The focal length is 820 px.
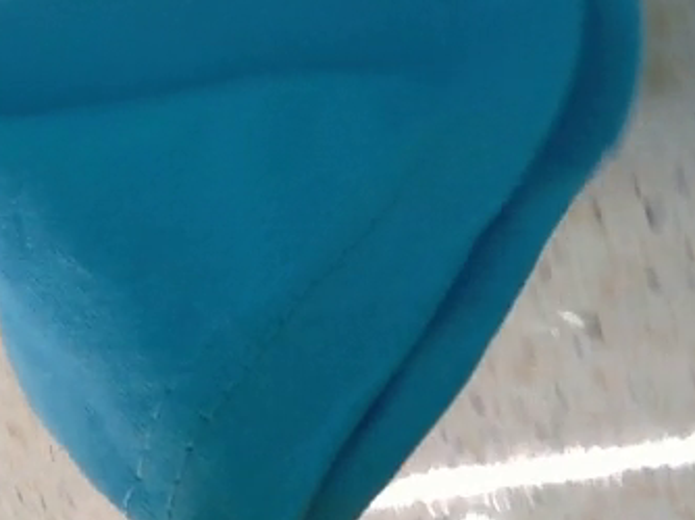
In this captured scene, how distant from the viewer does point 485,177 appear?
0.470 ft

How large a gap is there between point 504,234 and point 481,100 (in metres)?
0.023

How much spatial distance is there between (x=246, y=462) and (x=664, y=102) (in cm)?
9.5

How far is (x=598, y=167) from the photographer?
0.148 meters

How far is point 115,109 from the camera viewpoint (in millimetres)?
167

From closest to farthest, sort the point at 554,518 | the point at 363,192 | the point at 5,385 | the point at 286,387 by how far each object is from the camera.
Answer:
the point at 286,387
the point at 363,192
the point at 554,518
the point at 5,385

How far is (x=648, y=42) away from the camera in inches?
5.61

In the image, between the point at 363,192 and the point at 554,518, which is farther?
the point at 554,518

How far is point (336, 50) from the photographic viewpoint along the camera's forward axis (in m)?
0.155

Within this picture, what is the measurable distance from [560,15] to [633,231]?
0.129 ft

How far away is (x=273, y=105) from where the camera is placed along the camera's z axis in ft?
0.509

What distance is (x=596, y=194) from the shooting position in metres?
0.151

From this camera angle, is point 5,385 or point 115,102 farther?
point 5,385

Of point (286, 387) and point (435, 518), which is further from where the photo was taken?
point (435, 518)

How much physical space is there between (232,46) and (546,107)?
6.1cm

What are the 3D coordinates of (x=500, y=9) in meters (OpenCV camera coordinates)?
(0.026, -0.043, 0.146)

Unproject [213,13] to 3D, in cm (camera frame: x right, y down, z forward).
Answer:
(-2.7, -4.9, 16.2)

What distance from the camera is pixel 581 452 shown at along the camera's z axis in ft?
0.530

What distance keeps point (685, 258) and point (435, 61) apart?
55 millimetres

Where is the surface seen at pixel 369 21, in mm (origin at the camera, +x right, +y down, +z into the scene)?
(4, -43, 153)

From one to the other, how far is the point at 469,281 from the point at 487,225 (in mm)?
11

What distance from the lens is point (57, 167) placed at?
0.497 feet

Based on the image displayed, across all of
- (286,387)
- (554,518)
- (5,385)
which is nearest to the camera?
(286,387)
